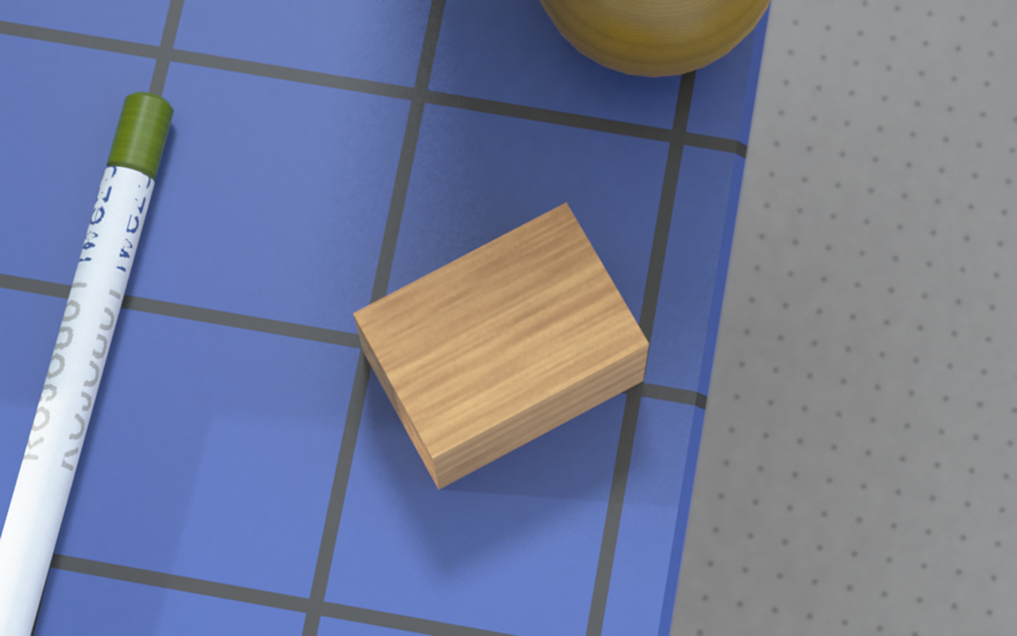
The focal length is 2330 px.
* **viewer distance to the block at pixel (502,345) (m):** 0.38
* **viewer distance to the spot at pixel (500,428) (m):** 0.38
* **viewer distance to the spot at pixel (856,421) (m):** 1.33
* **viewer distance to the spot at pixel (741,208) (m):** 1.36
